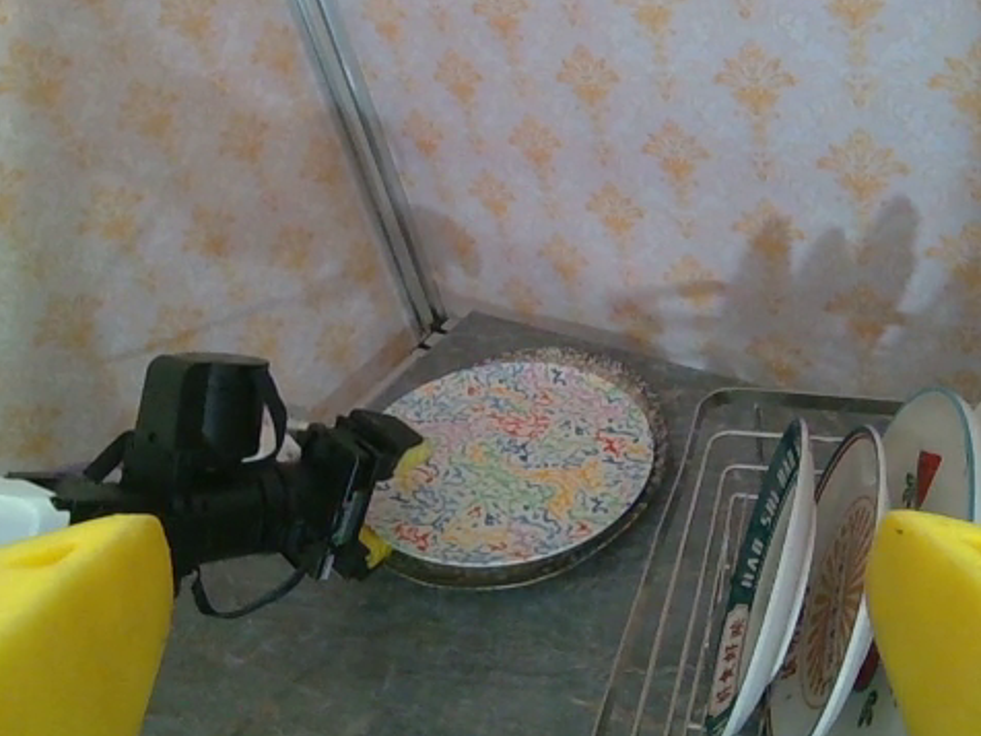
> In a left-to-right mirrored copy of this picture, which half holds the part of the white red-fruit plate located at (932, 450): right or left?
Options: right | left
left
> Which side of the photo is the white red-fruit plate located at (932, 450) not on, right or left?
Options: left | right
left
